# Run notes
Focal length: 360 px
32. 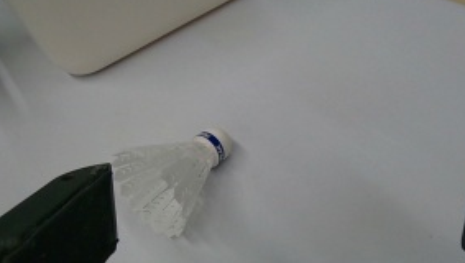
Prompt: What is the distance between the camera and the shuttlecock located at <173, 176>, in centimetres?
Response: ~20.5 centimetres.

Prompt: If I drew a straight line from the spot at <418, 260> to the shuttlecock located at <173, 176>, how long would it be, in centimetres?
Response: ~14.6 centimetres.

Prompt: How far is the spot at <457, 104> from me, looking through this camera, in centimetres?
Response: ~26.5 centimetres.

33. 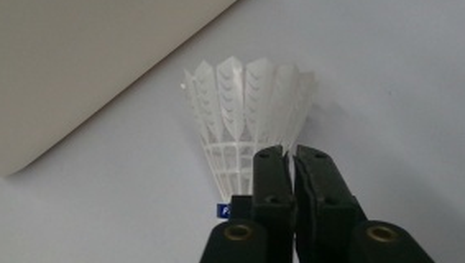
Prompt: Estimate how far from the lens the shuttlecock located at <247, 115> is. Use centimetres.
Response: ~14.0 centimetres.

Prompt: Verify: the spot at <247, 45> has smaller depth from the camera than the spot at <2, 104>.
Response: Nope.

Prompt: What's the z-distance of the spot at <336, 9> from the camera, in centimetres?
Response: ~21.2 centimetres.

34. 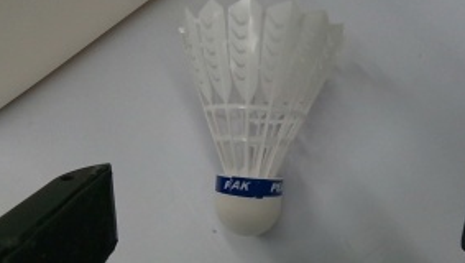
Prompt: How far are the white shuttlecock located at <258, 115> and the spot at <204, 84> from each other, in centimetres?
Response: ~2.4 centimetres.

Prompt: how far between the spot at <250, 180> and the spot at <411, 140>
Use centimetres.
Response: ~6.7 centimetres.

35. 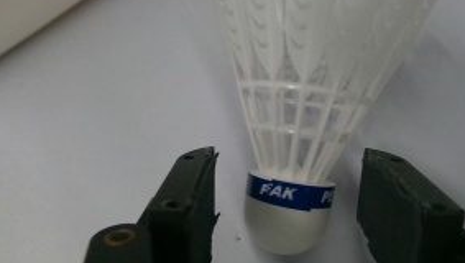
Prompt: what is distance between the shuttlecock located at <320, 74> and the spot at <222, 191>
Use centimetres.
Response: ~6.1 centimetres.

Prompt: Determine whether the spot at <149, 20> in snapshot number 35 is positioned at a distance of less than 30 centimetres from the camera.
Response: Yep.

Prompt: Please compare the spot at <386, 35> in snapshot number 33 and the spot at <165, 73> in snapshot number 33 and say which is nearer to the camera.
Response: The spot at <386, 35> in snapshot number 33.

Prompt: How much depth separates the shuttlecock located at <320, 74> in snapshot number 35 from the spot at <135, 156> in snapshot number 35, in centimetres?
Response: ~5.9 centimetres.

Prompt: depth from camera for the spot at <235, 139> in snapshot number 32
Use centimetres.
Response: ~28.1 centimetres.

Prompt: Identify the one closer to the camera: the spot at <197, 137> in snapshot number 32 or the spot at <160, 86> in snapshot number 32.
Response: The spot at <197, 137> in snapshot number 32.

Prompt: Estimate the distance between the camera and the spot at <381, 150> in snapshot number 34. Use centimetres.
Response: ~14.2 centimetres.

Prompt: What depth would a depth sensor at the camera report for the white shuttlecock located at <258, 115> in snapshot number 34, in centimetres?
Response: ~13.5 centimetres.

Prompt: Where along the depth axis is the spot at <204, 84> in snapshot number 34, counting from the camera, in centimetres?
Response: ~13.9 centimetres.

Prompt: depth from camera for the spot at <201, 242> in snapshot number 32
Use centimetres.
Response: ~22.6 centimetres.

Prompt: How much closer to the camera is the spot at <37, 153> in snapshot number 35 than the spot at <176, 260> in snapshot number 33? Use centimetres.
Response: 2.3 centimetres.

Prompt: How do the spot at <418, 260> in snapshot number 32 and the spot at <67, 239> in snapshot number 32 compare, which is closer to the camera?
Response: The spot at <67, 239> in snapshot number 32.

